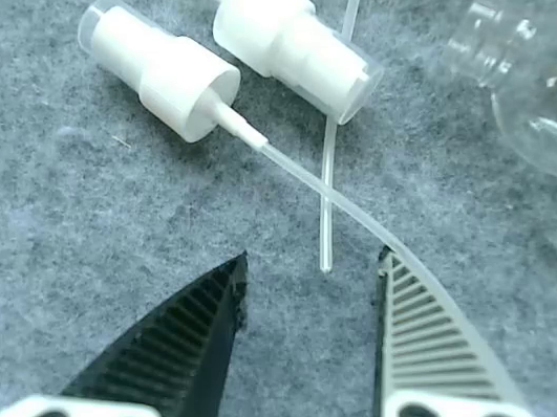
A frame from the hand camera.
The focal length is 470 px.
Which is farther out, the point at (391,203) or the point at (392,298)? -> point at (391,203)
Looking at this photo, is the point at (199,399) or the point at (2,259) farther from where the picture was taken? -> point at (2,259)
Which one is closer to the lens, the point at (165,333) or the point at (540,368), in this image? -> point at (165,333)
Range to the point at (46,0)? (Unit: cm) Number only. -> 13.9
Estimate the distance that separates the point at (2,259) and the point at (46,0). (Unit: cm) Number only. -> 7.9
